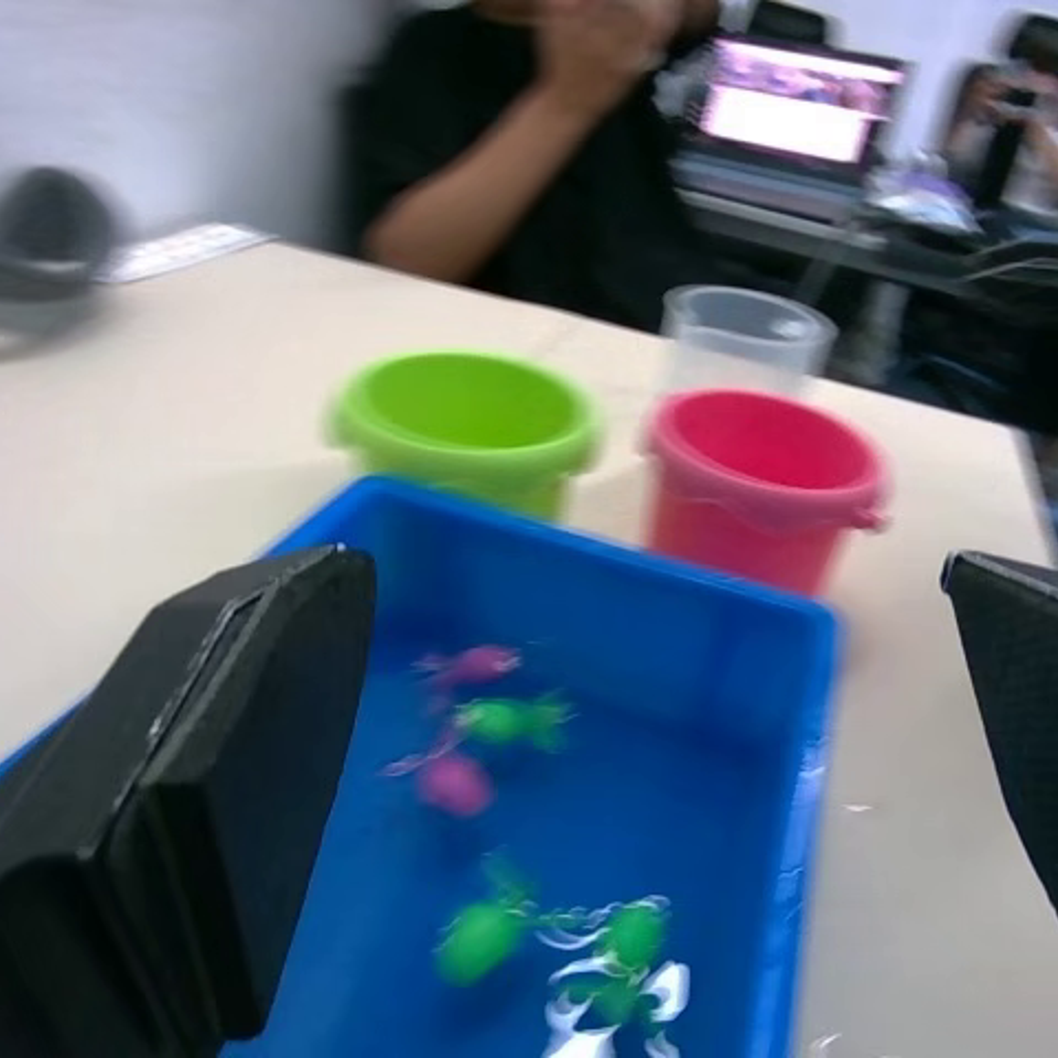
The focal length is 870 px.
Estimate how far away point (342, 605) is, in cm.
8.6
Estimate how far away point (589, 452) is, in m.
0.391
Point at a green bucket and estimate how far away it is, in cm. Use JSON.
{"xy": [519, 452], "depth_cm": 36.3}
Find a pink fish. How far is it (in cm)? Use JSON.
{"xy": [455, 783], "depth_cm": 28.6}
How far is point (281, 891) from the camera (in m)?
0.069
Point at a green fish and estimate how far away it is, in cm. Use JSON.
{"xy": [499, 721], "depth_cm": 30.6}
